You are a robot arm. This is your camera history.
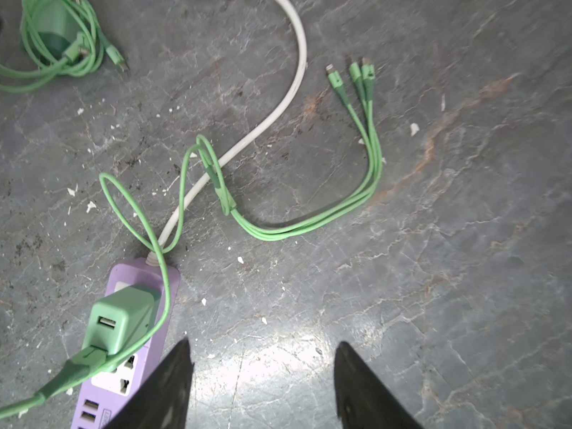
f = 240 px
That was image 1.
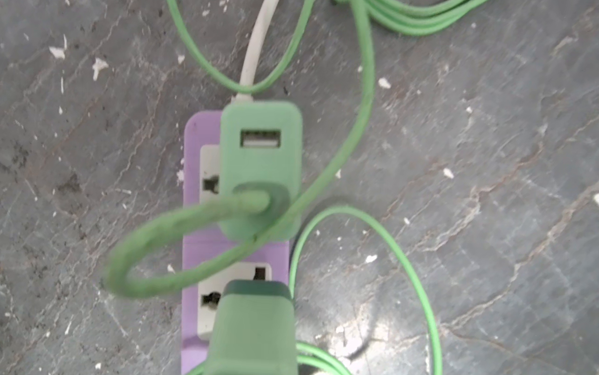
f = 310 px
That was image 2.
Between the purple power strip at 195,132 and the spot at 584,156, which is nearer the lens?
The purple power strip at 195,132
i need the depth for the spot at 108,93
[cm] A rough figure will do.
Roughly 17cm
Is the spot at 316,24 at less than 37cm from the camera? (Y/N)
Y
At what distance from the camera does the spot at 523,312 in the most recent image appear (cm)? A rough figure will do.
Roughly 18cm
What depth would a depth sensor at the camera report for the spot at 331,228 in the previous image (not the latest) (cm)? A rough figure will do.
Roughly 23cm
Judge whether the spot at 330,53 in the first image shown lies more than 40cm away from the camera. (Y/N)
N
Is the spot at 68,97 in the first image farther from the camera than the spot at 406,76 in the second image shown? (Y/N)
Y
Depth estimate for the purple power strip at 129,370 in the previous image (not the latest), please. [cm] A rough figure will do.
Roughly 19cm
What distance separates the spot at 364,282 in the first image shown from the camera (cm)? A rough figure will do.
Roughly 23cm
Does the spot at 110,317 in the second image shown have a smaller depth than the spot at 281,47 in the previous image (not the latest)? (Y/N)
Y
